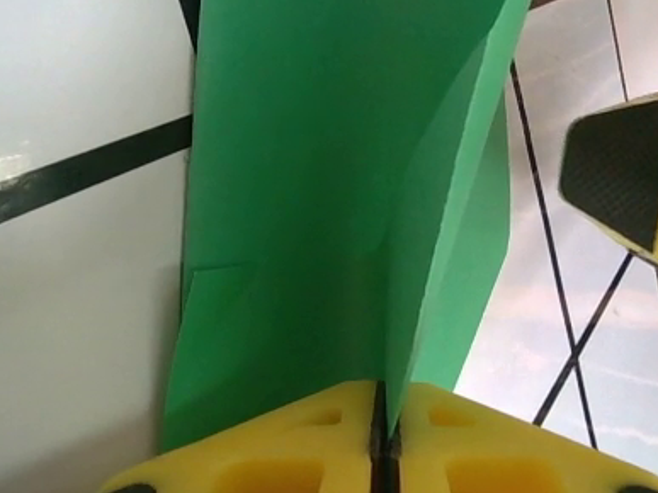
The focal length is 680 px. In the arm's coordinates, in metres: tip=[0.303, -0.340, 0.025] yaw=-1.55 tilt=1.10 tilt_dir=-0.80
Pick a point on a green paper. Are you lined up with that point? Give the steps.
Green paper: at (347, 96)
Where the gripper would land, going straight down: (301, 402)
Gap right in the image ~ -0.004 m
Gap up in the image ~ 0.046 m
Image right, in the arm's axes = (cos(yaw), sin(yaw)) = (cos(-1.55), sin(-1.55)) = (0.021, -1.000)
Image up, in the arm's axes = (-sin(yaw), cos(yaw)) = (1.000, 0.021)
Move = gap right * image right + gap up * image up = -0.004 * (0.021, -1.000) + 0.046 * (1.000, 0.021) = (0.046, 0.005) m
Target = tip + move = (0.303, -0.340) + (0.046, 0.005) = (0.349, -0.335) m
Distance to move = sqrt(0.046**2 + 0.005**2) = 0.046 m
Lined up (within 0.02 m)? 0.046 >= 0.02, so no
